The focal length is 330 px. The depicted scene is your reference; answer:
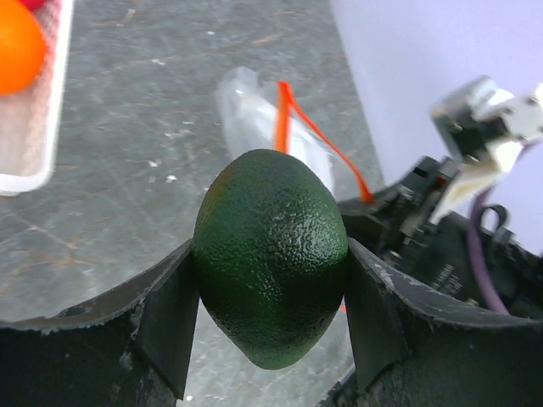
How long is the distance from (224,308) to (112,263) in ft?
0.81

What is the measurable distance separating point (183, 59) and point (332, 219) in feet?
1.25

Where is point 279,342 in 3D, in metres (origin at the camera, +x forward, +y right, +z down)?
(0.111, 0.001, 0.047)

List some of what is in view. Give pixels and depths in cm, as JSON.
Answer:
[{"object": "dark green fruit", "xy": [271, 255], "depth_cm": 10.4}]

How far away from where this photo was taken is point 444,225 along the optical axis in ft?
0.70

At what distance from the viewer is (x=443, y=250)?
8.18 inches

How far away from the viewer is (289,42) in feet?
1.92

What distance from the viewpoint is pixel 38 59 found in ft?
0.82

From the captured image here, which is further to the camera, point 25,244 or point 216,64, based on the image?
point 216,64

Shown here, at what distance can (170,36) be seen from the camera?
409 millimetres

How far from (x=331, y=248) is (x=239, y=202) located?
0.114 ft

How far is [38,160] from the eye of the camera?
9.11 inches

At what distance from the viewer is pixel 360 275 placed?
113 mm

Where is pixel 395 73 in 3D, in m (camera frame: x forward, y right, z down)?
(0.698, 0.253, -0.275)

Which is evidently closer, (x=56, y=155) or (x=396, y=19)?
(x=56, y=155)

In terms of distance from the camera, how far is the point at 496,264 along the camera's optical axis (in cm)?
20.0

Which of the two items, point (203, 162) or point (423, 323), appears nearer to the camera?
point (423, 323)

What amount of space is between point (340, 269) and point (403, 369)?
0.04 metres
